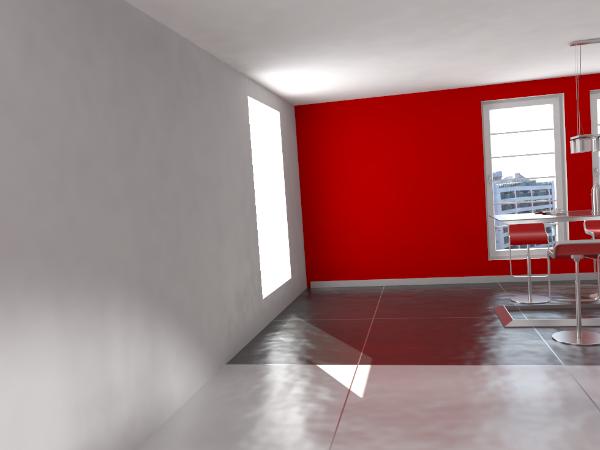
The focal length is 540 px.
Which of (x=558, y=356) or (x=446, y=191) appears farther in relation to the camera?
(x=446, y=191)

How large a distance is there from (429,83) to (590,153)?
2258 millimetres

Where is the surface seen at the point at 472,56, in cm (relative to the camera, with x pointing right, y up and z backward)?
(169, 166, -537)

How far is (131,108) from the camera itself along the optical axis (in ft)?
10.7

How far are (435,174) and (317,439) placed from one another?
16.4 ft

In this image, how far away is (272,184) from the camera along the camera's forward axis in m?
6.89

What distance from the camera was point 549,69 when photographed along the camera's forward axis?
6.35m

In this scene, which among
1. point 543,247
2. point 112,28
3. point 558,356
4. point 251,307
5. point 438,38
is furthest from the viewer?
point 543,247

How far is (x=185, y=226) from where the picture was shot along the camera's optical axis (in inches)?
154

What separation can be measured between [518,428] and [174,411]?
2.12 meters

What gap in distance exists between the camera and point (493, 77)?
6.59 meters

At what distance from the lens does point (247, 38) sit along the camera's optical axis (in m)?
4.22

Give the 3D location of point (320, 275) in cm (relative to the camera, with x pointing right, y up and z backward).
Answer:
(29, -73, -777)

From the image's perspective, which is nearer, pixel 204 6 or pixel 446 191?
pixel 204 6

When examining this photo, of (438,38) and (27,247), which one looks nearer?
(27,247)

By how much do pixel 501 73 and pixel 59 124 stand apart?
5.31 m

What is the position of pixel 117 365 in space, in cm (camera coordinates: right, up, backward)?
(-99, -76, -294)

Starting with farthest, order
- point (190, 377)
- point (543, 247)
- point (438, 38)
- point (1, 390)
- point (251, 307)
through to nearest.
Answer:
point (543, 247) > point (251, 307) > point (438, 38) > point (190, 377) > point (1, 390)

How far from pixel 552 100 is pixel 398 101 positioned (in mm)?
1953

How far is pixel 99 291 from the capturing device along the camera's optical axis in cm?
282

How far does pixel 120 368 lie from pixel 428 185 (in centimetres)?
533

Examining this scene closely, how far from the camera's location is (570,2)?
3892 millimetres

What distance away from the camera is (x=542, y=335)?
15.5 feet
